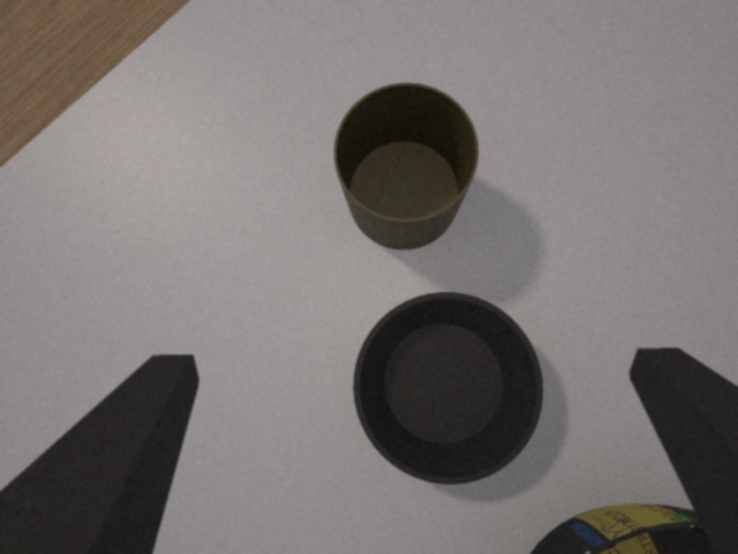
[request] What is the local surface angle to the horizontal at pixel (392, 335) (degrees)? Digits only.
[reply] 63
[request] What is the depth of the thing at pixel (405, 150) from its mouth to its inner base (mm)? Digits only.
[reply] 60
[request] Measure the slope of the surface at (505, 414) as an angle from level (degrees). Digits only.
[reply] 63
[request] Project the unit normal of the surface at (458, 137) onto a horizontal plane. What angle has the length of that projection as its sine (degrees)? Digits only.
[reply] 90
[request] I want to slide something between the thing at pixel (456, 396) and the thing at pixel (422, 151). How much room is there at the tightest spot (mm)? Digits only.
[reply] 26
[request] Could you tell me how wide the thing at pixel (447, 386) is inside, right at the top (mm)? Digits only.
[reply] 78
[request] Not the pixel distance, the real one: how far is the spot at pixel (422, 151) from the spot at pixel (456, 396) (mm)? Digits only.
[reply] 125
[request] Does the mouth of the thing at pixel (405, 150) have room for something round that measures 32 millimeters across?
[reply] yes
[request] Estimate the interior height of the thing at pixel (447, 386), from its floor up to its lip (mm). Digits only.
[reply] 21
